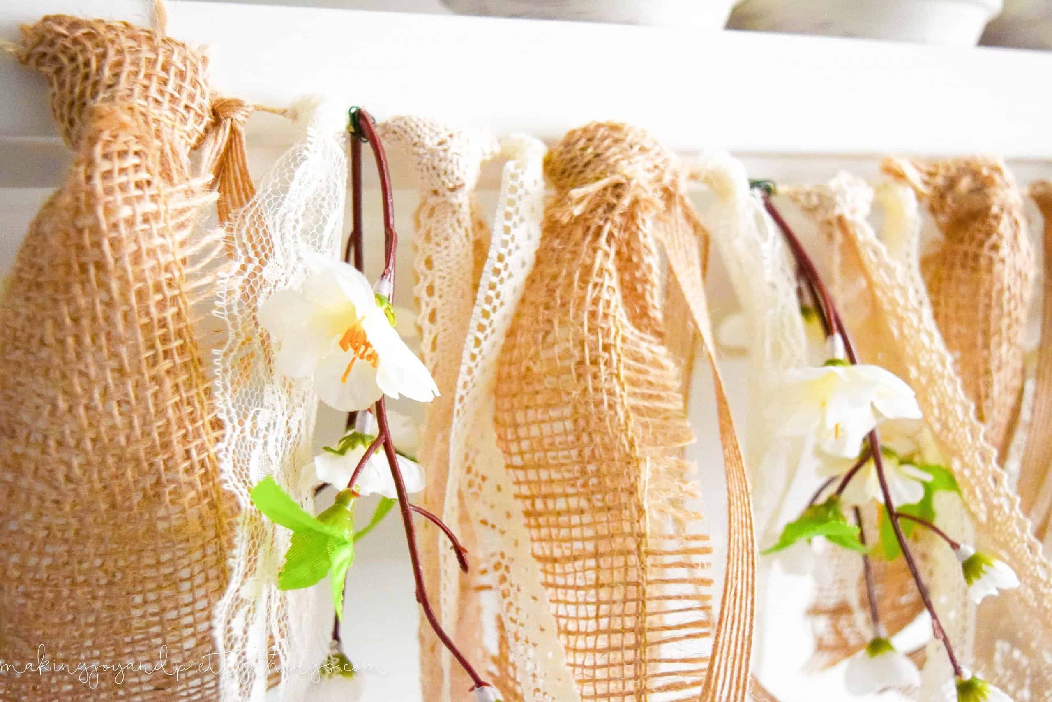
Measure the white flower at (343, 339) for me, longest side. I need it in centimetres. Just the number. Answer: 4.6
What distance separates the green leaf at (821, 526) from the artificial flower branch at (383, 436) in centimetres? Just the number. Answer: 14.6
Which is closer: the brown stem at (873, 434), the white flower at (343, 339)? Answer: white flower
